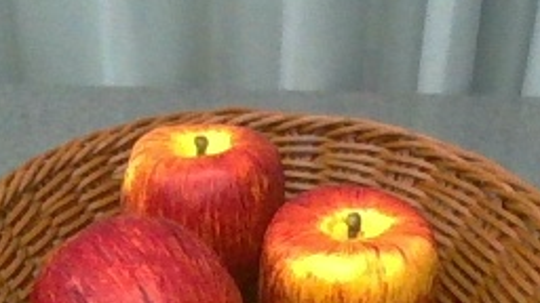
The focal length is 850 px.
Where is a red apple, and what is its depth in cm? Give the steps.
Location: (349, 251)
Endpoints: (268, 229), (432, 295)
Span in pixels = √((432 − 268)² + (295 − 229)²) = 177 px
Actual span ≈ 6.2 cm
Distance = focal length × actual span ÷ span in pixels = 850 × 6.2 ÷ 177 = 29.8 cm
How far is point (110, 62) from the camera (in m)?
0.630
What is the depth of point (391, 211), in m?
0.308
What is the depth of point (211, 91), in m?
0.650
